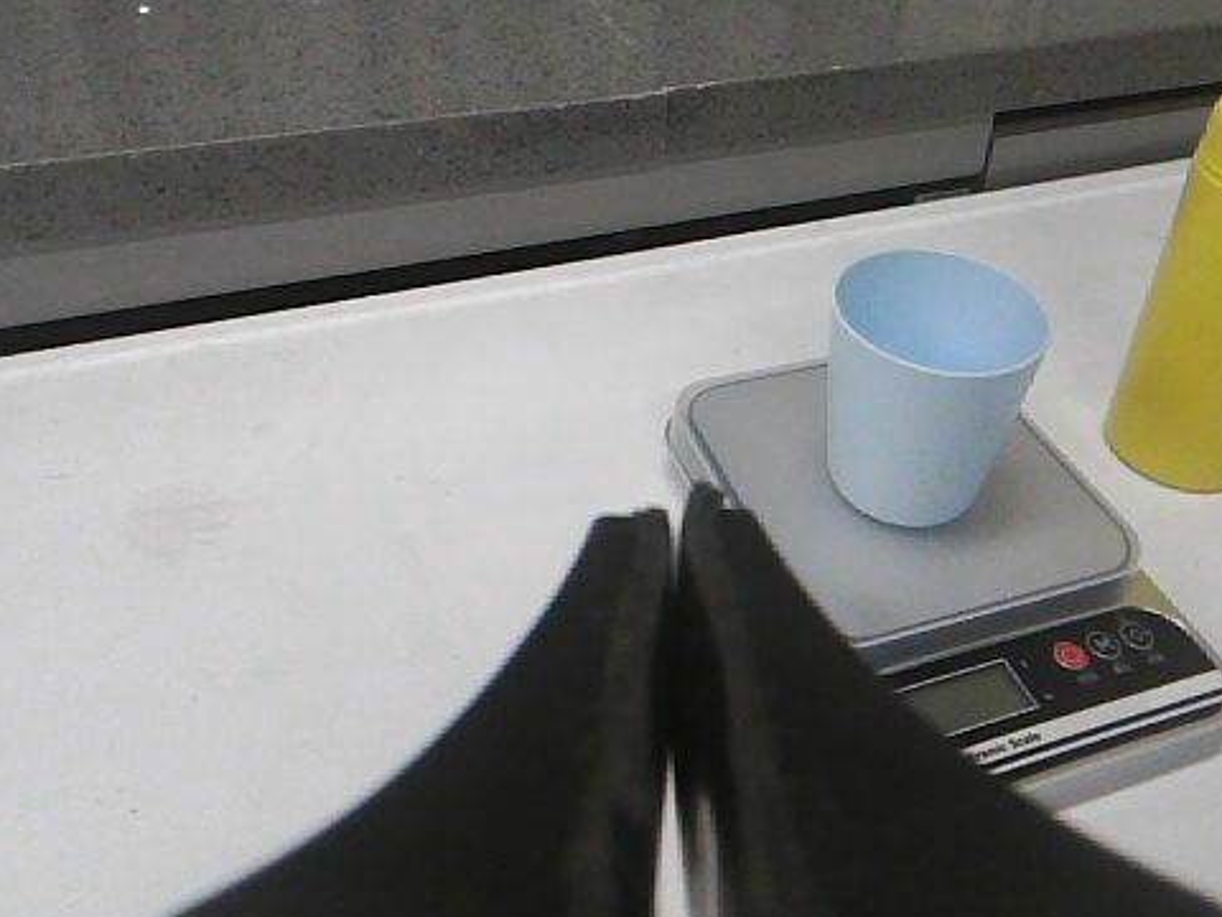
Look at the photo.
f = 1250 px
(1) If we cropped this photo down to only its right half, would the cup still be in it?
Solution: Yes.
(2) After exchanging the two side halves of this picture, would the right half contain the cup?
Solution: No.
